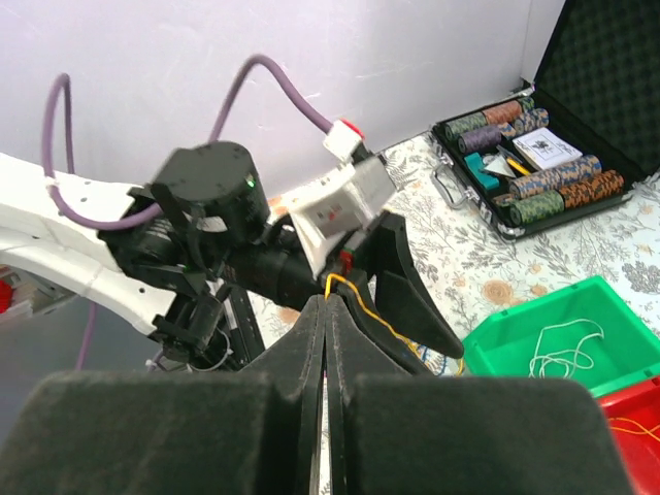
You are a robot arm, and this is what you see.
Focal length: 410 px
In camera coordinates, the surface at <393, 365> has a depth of 0.084 meters.
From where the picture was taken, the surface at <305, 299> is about 0.291 meters away.
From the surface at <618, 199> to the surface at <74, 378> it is 0.724 meters.
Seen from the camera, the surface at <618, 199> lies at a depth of 0.595 meters.
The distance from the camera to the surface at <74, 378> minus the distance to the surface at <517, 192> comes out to -0.592 meters.
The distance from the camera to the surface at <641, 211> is 0.607 meters.
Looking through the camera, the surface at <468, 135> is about 0.724 meters away.
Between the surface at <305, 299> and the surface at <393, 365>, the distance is 0.209 meters.
